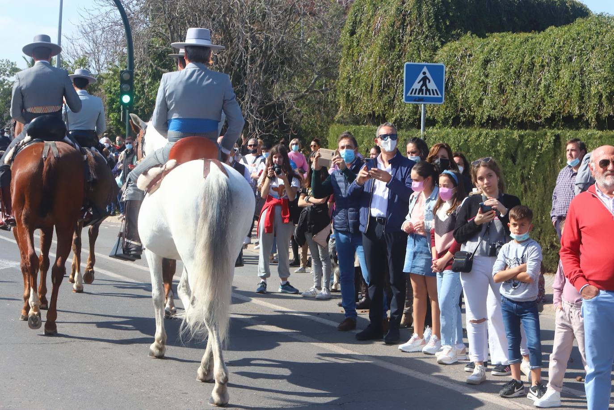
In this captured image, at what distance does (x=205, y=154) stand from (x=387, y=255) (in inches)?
94.8

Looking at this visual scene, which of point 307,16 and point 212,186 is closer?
point 212,186

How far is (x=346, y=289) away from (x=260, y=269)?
7.72ft

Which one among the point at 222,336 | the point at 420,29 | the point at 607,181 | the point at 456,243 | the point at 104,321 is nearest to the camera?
the point at 607,181

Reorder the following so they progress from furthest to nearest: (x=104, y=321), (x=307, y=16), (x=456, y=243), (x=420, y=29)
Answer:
(x=307, y=16) → (x=420, y=29) → (x=104, y=321) → (x=456, y=243)

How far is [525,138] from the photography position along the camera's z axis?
1182 centimetres

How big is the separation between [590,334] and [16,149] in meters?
6.60

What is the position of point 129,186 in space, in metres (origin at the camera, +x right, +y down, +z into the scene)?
(-1.79, -0.19, 7.58)

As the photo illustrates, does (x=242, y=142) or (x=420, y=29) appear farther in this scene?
(x=242, y=142)

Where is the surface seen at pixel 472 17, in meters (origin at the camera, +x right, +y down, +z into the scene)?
(3.46, -3.91, 15.73)

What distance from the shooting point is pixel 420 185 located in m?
7.41

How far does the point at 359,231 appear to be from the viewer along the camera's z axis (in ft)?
27.0

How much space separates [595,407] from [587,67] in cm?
728

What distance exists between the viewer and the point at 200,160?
625 centimetres

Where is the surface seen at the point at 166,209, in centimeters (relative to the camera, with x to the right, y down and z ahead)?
(-120, 4, 640)

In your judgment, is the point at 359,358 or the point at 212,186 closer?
the point at 212,186

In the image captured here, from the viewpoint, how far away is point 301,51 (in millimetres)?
23109

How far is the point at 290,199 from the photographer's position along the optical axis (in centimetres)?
1044

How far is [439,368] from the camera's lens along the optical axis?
697 cm

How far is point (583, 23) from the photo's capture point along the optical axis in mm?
11633

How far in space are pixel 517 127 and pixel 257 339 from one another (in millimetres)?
6879

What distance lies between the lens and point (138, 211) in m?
7.61

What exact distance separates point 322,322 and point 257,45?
49.7ft
